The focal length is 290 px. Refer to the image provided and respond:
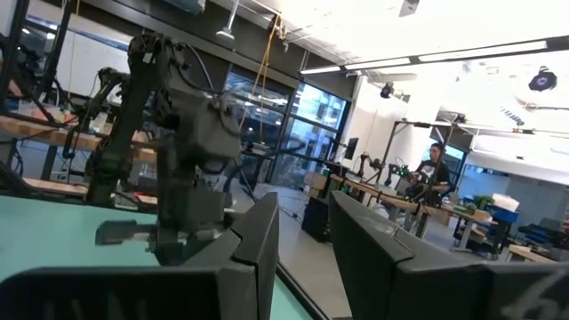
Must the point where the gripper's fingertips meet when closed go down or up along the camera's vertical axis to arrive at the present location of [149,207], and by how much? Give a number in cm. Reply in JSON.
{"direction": "down", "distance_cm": 10.8}

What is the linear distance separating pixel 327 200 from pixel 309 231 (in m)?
0.483

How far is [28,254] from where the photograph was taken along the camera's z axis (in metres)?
0.440

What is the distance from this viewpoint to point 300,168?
18.066 feet

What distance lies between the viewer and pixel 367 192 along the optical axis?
3.480 meters

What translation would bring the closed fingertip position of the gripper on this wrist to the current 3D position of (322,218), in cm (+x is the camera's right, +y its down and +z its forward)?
(50.4, 75.5, 362.8)

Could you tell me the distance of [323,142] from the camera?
5.590 metres

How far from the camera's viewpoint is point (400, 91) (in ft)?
16.857

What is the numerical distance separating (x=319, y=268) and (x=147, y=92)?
266.2cm

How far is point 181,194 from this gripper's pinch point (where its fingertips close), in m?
0.261

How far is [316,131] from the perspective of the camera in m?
5.506

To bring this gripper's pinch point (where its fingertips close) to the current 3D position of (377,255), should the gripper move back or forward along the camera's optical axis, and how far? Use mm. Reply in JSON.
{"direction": "back", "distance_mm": 43}

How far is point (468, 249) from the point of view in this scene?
488.6 centimetres

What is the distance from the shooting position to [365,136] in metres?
5.321

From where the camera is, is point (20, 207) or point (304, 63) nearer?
point (20, 207)

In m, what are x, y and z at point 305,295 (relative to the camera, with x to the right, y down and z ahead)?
(0.043, 0.258, 0.541)

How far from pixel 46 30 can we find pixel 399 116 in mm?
5135

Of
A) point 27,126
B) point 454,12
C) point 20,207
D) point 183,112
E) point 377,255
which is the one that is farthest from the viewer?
point 454,12

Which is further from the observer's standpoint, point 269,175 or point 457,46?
point 269,175

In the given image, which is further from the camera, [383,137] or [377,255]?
[383,137]

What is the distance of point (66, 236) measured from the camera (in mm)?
515

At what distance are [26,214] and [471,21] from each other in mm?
3892

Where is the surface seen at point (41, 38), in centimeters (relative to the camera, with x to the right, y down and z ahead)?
(-270.1, -133.9, 321.0)

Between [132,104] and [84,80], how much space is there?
394.5 centimetres

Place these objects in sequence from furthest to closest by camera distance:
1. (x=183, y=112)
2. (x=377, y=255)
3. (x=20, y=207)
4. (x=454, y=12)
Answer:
1. (x=454, y=12)
2. (x=20, y=207)
3. (x=183, y=112)
4. (x=377, y=255)

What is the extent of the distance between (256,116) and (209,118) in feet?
15.829

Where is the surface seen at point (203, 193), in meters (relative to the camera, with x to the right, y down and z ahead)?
(-0.094, 0.042, 0.345)
